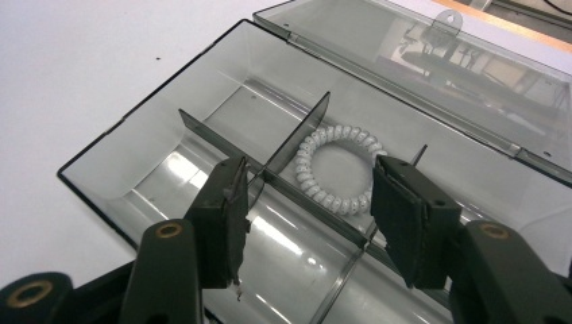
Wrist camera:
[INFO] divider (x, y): <297, 135>
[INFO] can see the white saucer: no
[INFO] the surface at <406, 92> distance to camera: 14.0 centimeters
